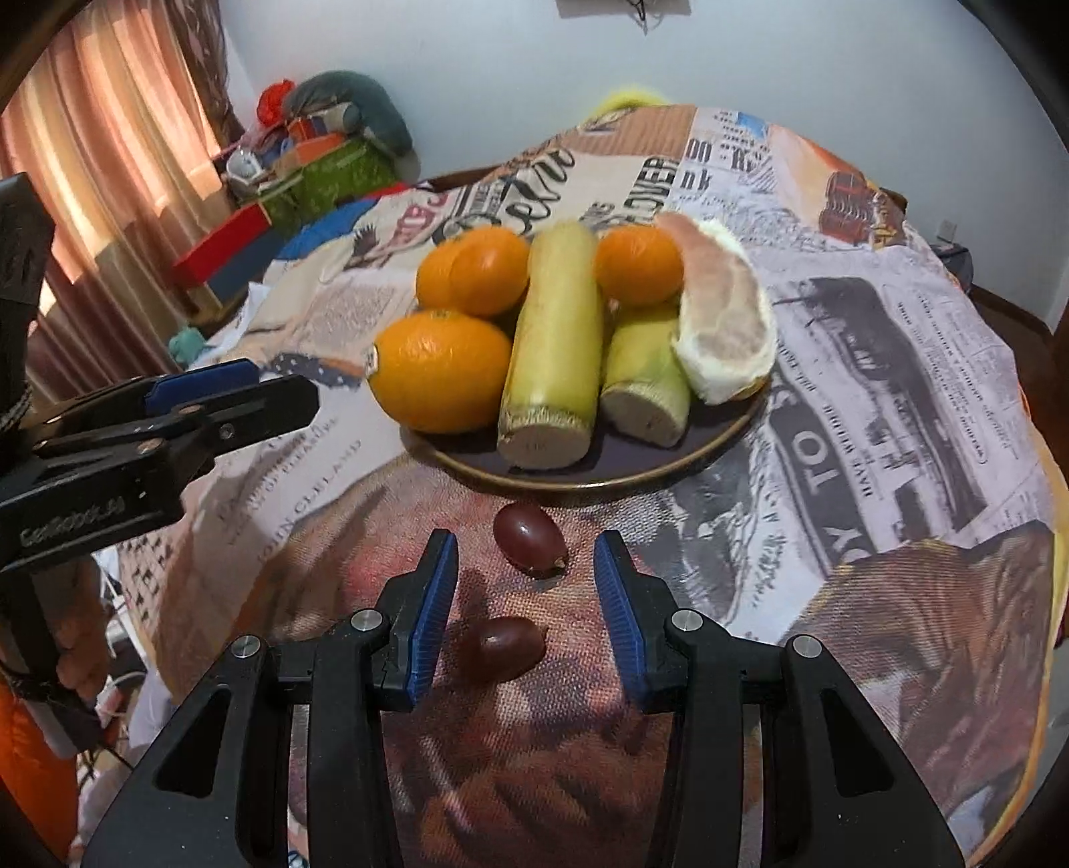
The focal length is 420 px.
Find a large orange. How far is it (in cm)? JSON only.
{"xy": [435, 366], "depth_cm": 14.4}
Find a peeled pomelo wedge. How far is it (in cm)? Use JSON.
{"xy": [725, 342], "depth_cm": 13.9}
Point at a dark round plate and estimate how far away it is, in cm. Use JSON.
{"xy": [618, 462], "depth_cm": 15.1}
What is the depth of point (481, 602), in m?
0.13
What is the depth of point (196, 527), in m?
0.18
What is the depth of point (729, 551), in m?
0.12
